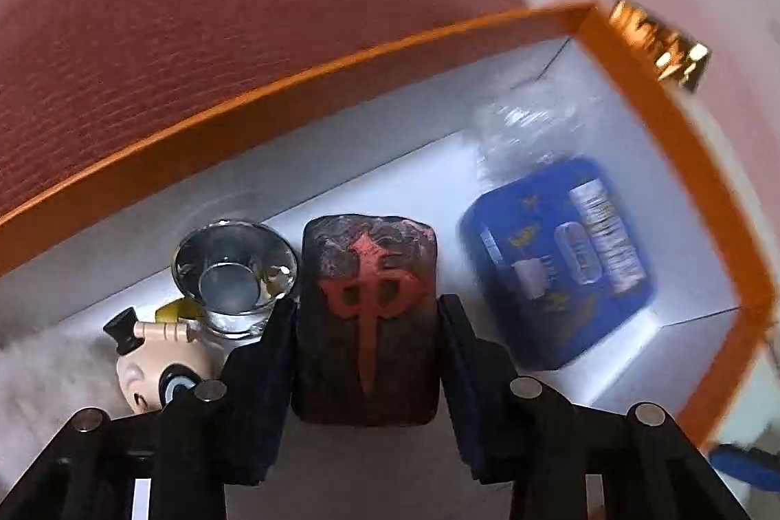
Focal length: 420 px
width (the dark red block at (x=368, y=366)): 3 centimeters
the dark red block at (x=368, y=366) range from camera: 10 centimeters
